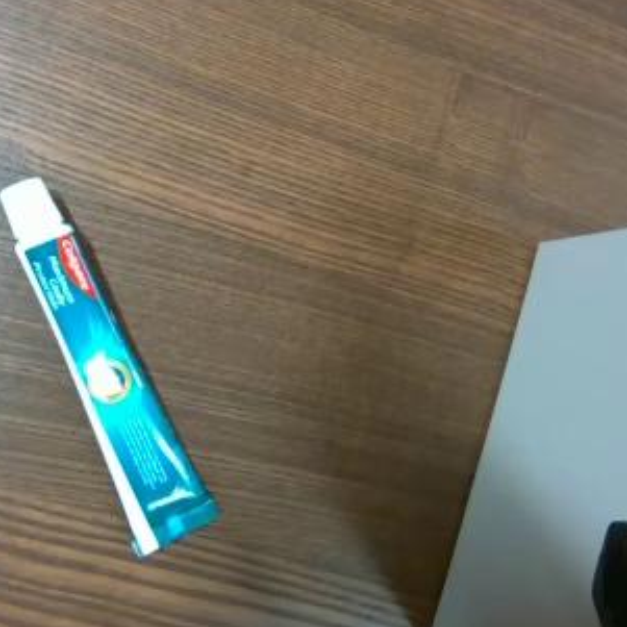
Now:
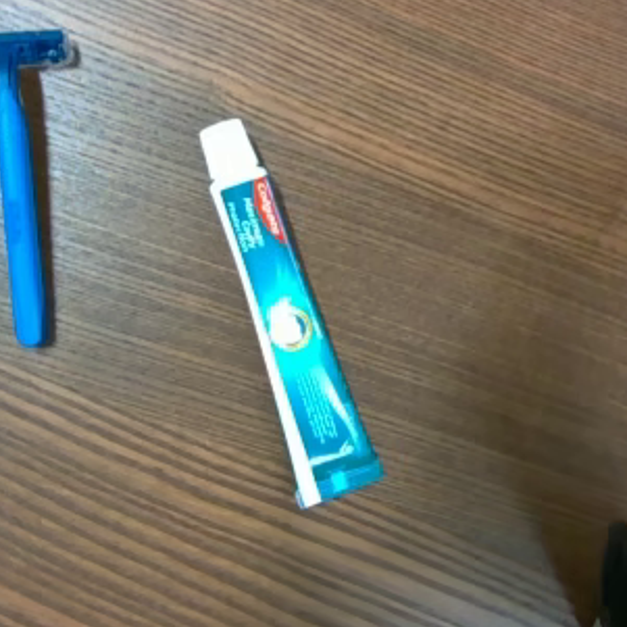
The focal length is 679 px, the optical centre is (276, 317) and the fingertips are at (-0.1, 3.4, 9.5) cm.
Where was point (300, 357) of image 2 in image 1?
[121, 408]
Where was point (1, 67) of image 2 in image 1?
out of view
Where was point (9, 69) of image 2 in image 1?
out of view
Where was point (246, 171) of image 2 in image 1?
[50, 230]
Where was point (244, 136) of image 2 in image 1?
[46, 194]
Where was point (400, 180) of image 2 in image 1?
[209, 225]
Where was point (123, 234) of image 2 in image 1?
out of view
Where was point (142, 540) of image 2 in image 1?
out of view
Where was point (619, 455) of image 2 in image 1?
[436, 465]
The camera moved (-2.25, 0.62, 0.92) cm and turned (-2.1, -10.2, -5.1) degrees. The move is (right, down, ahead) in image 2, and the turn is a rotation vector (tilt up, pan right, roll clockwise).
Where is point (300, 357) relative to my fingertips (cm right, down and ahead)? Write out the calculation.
Match in image 1: (121, 408)
Lens distortion: small
With the camera's turn undone = (121, 408) rotated by (2.1, 10.2, 5.1) degrees = (239, 372)
Parallax in x = 239 - 300 = -61 px
Pixels from centre = 239 - 276 = -37 px
Depth = (focal length * move right - pixels from centre * move ahead) / parallax = (679 * (-2.25) - (-37) * 0.92) / (-61) = (-1527.75 - (-34.04)) / (-61) = -1493.71 / (-61) = 24.5 cm
Right of the camera = (x - centre x) * depth / focal length = (300 - 276) * 24.5 / 679 = 0.9 cm
Down from the camera = (y - centre y) * depth / focal length = (357 - 317) * 24.5 / 679 = 1.4 cm
From the fingertips = (right, down, depth) - fingertips = (0.9, 1.4, 24.5) - (-0.1, 3.4, 9.5) = (1.0, -2.0, 15.0) cm
Would the fingertips close on that exact spot? no
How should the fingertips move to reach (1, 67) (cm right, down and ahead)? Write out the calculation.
Match in image 1: out of view, so can't triangulate
Depth ~ 23.4 cm
Right of the camera = (x - centre x) * depth / focal length = (1 - 276) * 23.4 / 679 = -9.5 cm
Down from the camera = (y - centre y) * depth / focal length = (67 - 317) * 23.4 / 679 = -8.6 cm
From the fingertips = (right, down, depth) - fingertips = (-9.5, -8.6, 23.4) - (-0.1, 3.4, 9.5) = (-9.4, -12.0, 13.9) cm
Would the fingertips close on that exact spot? no
